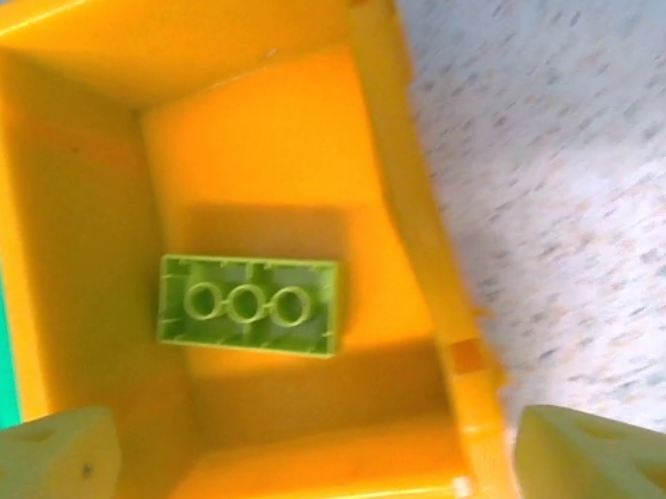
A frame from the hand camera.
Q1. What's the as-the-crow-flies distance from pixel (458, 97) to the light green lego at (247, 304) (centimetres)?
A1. About 10.7 centimetres apart.

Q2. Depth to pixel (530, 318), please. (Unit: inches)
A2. That's 7.5 inches.

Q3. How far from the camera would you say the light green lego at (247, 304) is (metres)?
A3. The camera is 0.194 metres from the light green lego at (247, 304).

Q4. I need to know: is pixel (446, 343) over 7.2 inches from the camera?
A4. nope

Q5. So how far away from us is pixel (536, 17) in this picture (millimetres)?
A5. It's about 192 millimetres away.

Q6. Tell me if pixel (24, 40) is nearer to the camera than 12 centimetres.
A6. nope

